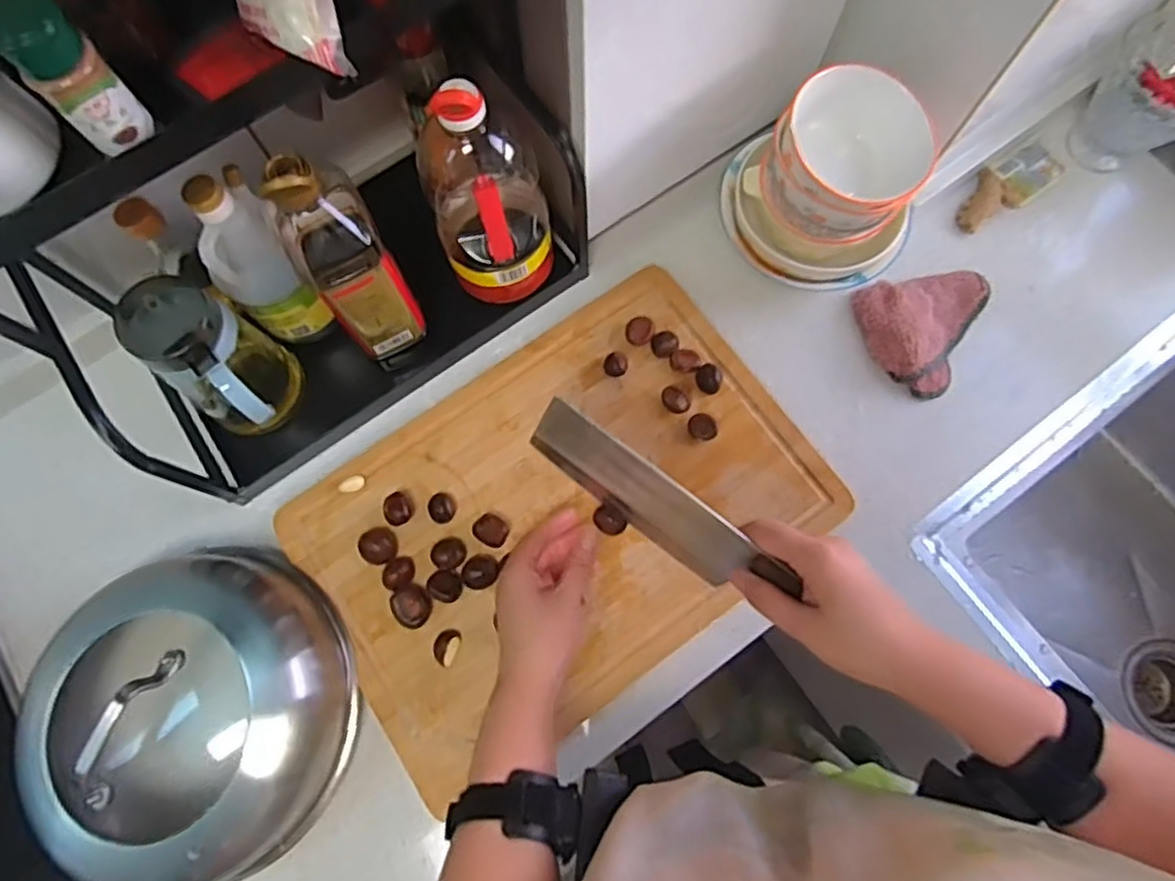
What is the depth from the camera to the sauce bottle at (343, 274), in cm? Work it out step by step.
Edges: (287, 154), (400, 365)
True size across the view ≈ 19.0 cm
Size in the image = √((400 - 287)² + (365 - 154)²) = 239 px
Focal length ≈ 710 px
Distance from the camera = focal length · true size / size in the image = 710 · 19.0 / 239 = 56.4 cm
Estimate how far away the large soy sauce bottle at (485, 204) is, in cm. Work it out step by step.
Edges: (447, 80), (520, 302)
True size across the view ≈ 19.5 cm
Size in the image = √((520 - 447)² + (302 - 80)²) = 234 px
Distance from the camera = focal length · true size / size in the image = 710 · 19.5 / 234 = 59.2 cm
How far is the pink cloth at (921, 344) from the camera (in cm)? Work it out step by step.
Edges: (850, 301), (988, 301)
True size across the view ≈ 13.3 cm
Size in the image = 988 - 850 = 138 px
Distance from the camera = focal length · true size / size in the image = 710 · 13.3 / 138 = 68.4 cm
